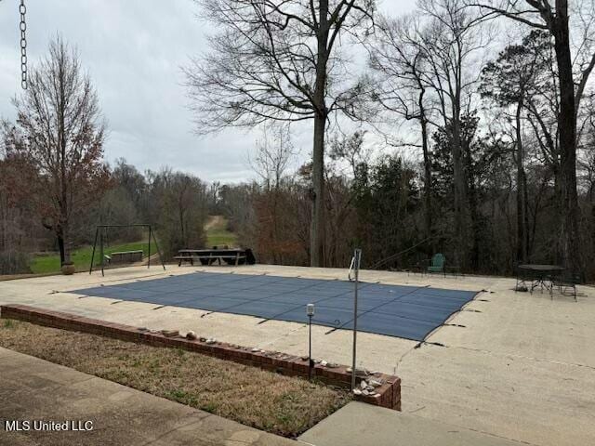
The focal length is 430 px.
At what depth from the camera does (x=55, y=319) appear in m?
5.96

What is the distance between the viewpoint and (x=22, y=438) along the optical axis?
259 cm

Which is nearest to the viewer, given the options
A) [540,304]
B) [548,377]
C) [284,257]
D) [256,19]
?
[548,377]

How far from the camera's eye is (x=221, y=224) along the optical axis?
37688mm

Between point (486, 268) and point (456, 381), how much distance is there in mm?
18867

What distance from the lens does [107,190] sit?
17.1 metres

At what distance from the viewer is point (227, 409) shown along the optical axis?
3033 mm

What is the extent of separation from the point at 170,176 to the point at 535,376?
3482 centimetres

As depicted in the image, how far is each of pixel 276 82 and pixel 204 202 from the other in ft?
63.4

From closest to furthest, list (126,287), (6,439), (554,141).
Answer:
(6,439) < (126,287) < (554,141)

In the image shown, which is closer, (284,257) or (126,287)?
(126,287)

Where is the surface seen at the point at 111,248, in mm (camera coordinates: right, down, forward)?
(-16463, 2258, 37656)

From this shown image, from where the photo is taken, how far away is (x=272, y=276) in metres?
11.9

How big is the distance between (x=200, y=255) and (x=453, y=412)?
13.1m

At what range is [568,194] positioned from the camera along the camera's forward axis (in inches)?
457

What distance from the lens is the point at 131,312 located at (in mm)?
7262

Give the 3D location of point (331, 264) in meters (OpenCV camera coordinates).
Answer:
(1.88, 2.30, 23.67)

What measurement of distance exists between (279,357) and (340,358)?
100 centimetres

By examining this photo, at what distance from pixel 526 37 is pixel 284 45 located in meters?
11.2

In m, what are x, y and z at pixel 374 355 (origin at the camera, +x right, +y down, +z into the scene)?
(0.87, 1.51, 4.84)

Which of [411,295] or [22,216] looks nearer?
[411,295]

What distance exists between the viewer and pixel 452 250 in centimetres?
2086

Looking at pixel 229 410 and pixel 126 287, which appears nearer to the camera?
pixel 229 410
